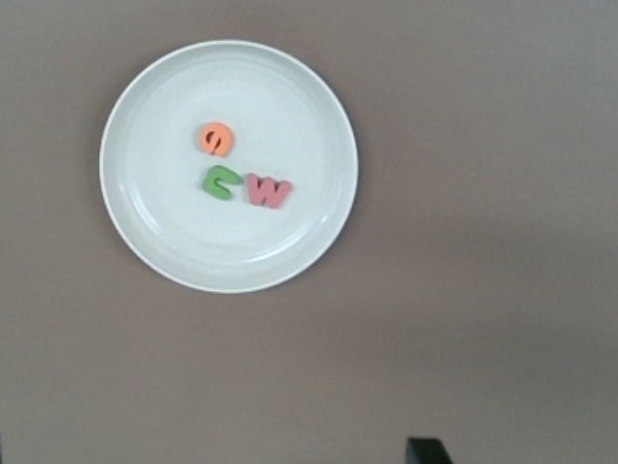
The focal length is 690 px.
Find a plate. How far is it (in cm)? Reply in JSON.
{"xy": [240, 235], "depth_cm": 56.4}
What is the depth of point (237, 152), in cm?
54.6
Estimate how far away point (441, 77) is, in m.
0.54
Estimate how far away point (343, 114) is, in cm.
51.9
